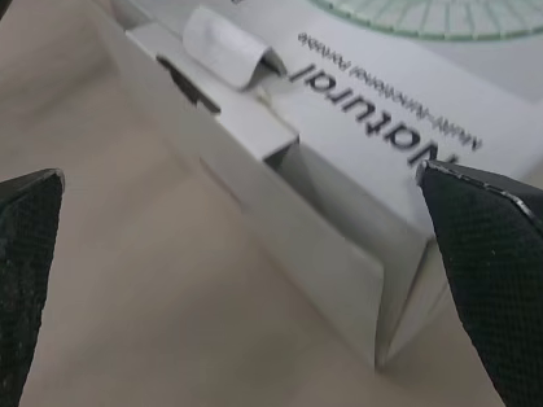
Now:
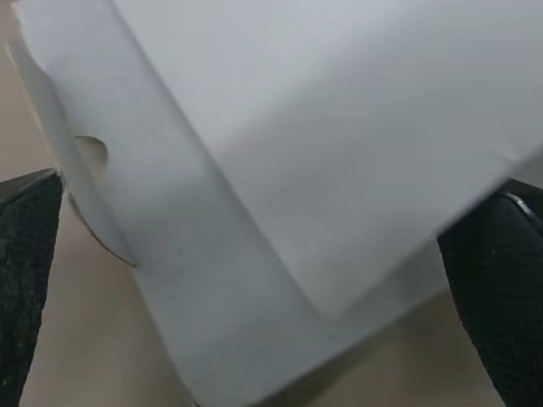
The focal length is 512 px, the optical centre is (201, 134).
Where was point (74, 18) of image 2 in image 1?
hidden
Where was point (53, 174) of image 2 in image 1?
on the gripper
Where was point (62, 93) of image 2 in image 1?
hidden
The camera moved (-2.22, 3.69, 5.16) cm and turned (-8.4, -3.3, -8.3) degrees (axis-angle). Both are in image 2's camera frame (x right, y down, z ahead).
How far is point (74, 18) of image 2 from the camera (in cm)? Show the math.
In image 1: hidden, so can't triangulate
Estimated depth ~ 15.7 cm
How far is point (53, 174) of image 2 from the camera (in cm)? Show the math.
In image 1: it moves with the camera, so can't triangulate
Estimated depth ~ 9.4 cm
